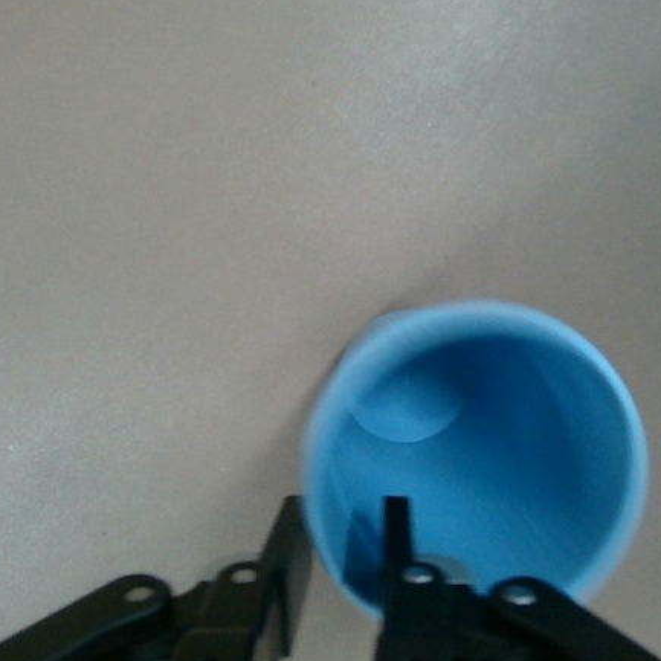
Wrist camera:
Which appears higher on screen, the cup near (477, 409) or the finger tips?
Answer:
In the image, the cup near (477, 409) appears higher than the finger tips.
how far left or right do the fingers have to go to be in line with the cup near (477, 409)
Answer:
Roughly 0.046 metres right.
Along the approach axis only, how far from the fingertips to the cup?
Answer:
Still 0.064 metres.
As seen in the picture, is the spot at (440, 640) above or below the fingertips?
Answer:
In the picture, the spot at (440, 640) is below the fingertips.
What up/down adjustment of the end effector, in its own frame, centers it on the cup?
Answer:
Roughly 0.027 metres up.
